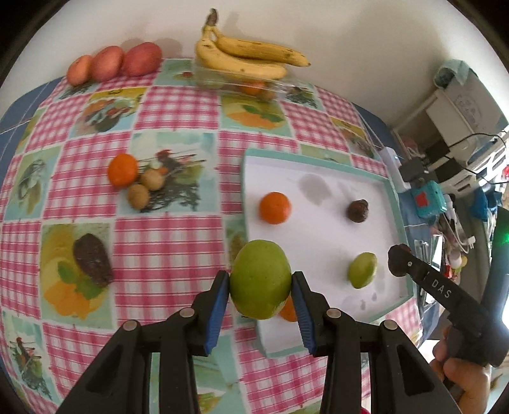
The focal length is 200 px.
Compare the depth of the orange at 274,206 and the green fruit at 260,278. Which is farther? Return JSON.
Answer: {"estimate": "orange"}
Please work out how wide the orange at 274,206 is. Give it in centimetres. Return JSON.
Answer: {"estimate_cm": 3.5}
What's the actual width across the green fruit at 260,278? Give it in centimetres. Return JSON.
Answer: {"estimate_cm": 3.5}
